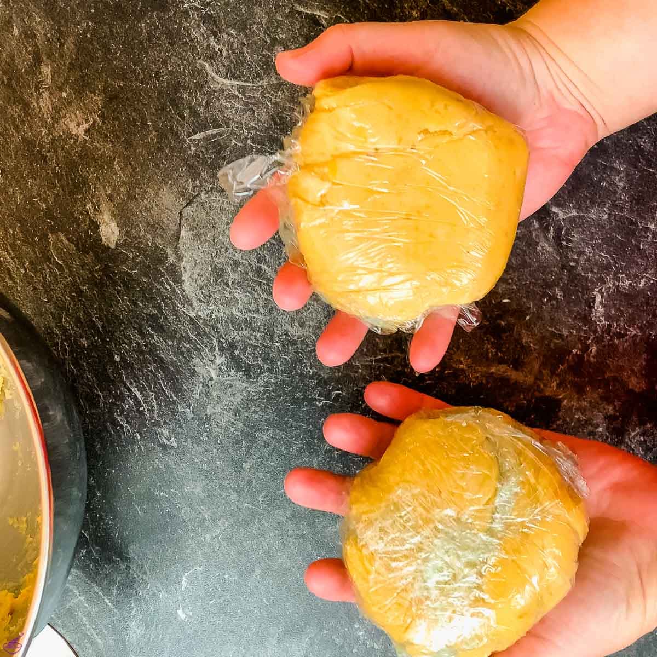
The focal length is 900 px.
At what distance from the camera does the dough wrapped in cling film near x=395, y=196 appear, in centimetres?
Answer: 36
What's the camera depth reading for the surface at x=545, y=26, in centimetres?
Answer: 41
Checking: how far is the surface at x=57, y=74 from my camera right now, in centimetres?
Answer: 46
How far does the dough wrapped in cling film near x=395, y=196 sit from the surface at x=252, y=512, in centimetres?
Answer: 19
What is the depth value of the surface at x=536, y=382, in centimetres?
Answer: 45
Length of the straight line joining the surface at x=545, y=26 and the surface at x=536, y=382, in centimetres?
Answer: 17
